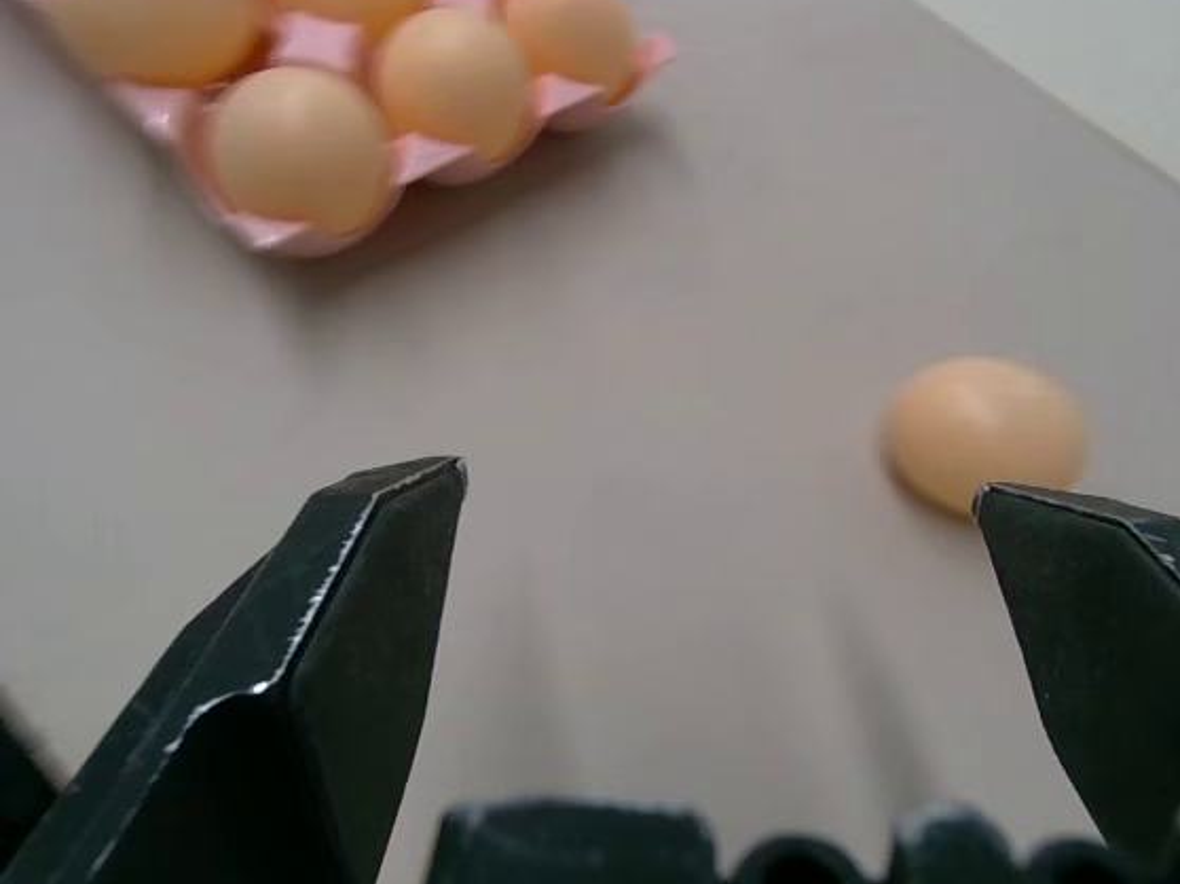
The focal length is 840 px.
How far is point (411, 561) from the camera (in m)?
0.080
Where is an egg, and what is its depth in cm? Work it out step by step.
Position in the image: (299, 149)
Opposite edges: (205, 122), (392, 168)
Apparent size = √((392 - 205)² + (168 - 122)²) = 193 px
Real size ≈ 4.1 cm
Distance = focal length · real size / apparent size = 840 · 4.1 / 193 = 17.8 cm
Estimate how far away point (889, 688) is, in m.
0.172
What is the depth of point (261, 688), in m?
0.056
